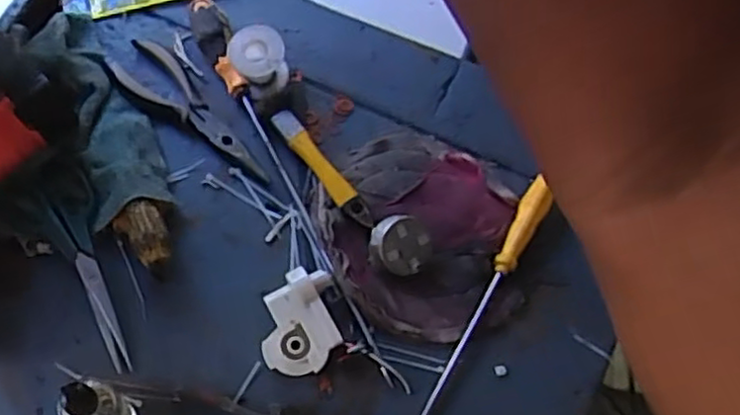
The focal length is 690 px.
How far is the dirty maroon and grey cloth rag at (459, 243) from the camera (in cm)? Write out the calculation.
Opposite edges: (449, 145), (376, 327)
True span across the view ≈ 16.6 cm
Span in the image = √((449 − 376)² + (327 − 145)²) = 196 px
Depth = focal length × true span ÷ span in the image = 690 × 16.6 ÷ 196 = 58.4 cm
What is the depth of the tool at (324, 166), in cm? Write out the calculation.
Opposite edges: (277, 112), (371, 228)
True span across the view ≈ 13.1 cm
Span in the image = √((371 − 277)² + (228 − 112)²) = 149 px
Depth = focal length × true span ÷ span in the image = 690 × 13.1 ÷ 149 = 60.7 cm
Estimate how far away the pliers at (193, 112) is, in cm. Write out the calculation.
Opposite edges: (105, 66), (265, 170)
True span across the view ≈ 17.5 cm
Span in the image = √((265 − 105)² + (170 − 66)²) = 191 px
Depth = focal length × true span ÷ span in the image = 690 × 17.5 ÷ 191 = 63.2 cm
